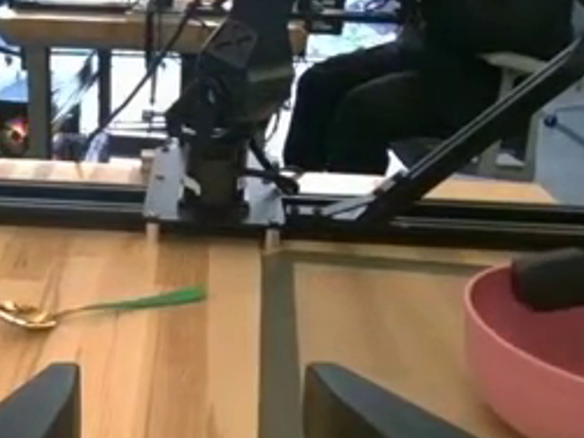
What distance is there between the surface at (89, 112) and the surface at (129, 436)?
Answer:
277.4cm
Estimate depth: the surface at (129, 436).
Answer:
42.5cm
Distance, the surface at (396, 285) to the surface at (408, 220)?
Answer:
10.5cm
